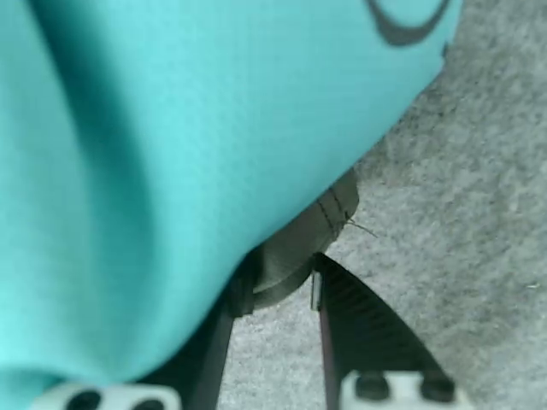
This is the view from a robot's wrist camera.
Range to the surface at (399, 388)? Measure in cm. Roughly 7.5 cm
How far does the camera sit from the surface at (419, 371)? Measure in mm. Roughly 79 mm
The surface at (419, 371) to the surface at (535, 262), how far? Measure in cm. Roughly 14.0 cm
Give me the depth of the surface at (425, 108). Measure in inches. Roughly 5.6 in
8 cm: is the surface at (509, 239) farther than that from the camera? Yes
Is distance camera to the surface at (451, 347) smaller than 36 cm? Yes
